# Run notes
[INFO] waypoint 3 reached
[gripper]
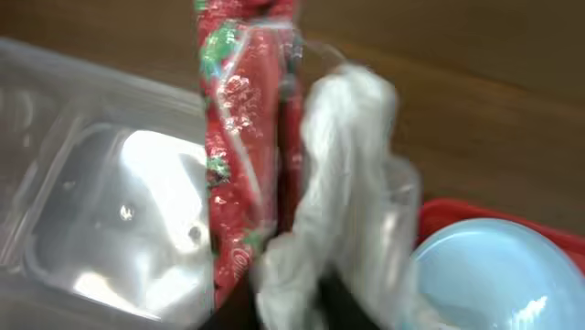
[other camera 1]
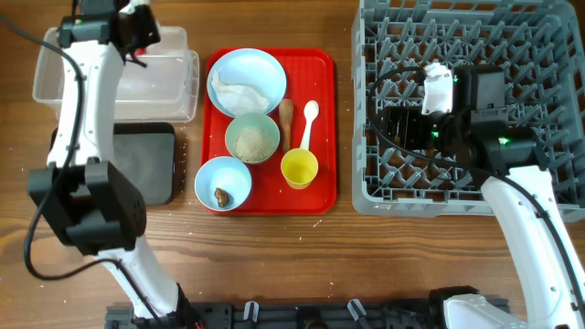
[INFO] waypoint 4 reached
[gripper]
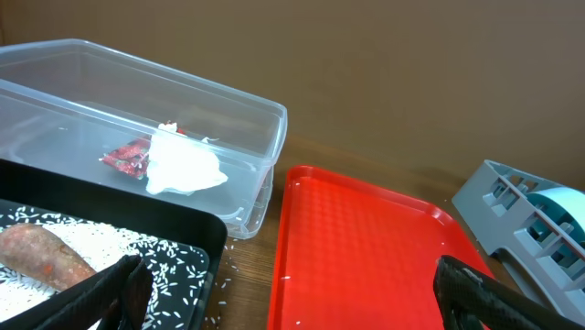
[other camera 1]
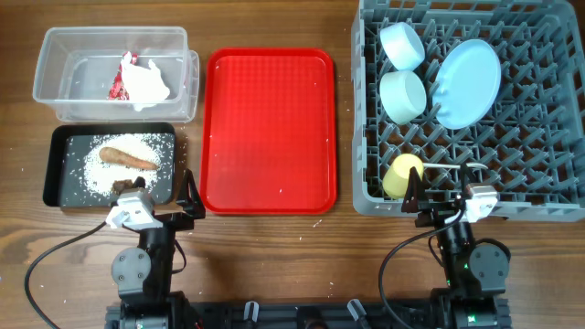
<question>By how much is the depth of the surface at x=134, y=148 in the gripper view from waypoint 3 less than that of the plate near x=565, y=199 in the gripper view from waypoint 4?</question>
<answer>15.1 centimeters</answer>
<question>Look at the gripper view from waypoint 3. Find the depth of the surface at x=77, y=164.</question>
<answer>28.5 centimeters</answer>
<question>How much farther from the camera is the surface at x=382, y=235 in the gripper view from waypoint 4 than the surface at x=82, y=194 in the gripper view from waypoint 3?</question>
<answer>14.1 centimeters</answer>
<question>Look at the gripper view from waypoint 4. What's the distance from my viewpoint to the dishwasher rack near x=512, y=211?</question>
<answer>45.4 centimeters</answer>
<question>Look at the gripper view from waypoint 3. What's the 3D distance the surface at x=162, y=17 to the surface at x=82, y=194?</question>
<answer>20.7 centimeters</answer>
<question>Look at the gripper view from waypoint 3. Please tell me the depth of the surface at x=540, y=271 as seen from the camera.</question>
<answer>27.7 centimeters</answer>
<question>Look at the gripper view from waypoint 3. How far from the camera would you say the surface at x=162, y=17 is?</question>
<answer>32.9 centimeters</answer>
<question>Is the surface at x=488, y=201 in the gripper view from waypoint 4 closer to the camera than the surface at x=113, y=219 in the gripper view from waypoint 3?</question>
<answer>No</answer>
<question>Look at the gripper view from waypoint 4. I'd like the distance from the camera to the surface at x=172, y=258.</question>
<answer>28.2 centimeters</answer>
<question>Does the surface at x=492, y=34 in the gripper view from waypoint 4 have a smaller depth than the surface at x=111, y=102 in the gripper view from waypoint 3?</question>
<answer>No</answer>
